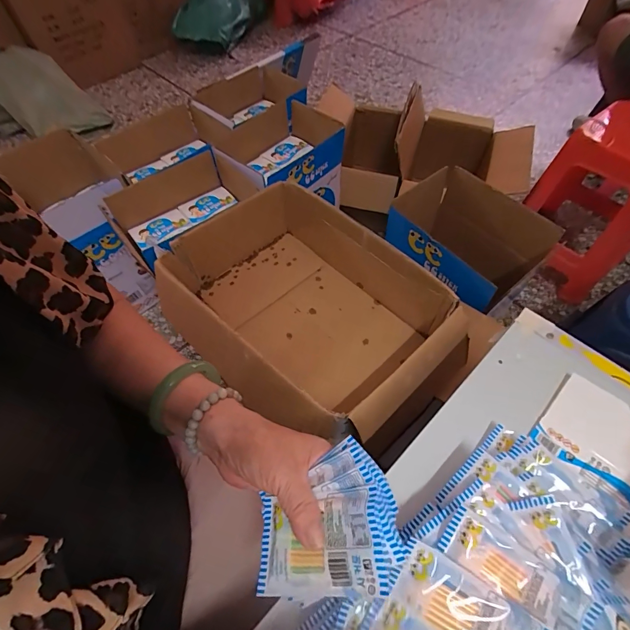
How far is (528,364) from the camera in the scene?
416mm

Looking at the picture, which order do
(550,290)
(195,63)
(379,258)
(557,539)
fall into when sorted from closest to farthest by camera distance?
(557,539) → (379,258) → (550,290) → (195,63)

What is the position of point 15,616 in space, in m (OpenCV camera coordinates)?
(-0.155, 0.156, 0.185)

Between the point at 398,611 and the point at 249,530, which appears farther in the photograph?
the point at 249,530

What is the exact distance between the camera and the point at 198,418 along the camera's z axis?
30.2 centimetres

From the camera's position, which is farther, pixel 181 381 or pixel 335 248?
pixel 335 248

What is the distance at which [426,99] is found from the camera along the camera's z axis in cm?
210.5

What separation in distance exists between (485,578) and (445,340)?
34.8cm

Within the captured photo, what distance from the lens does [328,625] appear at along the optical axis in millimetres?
272

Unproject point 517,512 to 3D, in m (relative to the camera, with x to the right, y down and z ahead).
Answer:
(0.168, 0.164, 0.297)

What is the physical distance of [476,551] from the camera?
266 mm

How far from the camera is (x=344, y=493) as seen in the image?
26.3 cm

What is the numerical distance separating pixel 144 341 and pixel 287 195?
1.624ft

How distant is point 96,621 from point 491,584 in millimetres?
262

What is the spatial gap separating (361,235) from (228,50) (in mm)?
2268

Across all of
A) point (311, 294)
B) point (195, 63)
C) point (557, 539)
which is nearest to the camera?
point (557, 539)

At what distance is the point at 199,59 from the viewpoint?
7.369 feet

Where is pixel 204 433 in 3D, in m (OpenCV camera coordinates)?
(-0.093, 0.100, 0.303)

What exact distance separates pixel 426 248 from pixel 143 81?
2.281 metres

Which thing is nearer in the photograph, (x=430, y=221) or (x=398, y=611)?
(x=398, y=611)

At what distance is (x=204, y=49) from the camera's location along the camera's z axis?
7.387ft

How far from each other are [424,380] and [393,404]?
0.228ft

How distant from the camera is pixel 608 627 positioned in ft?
0.842
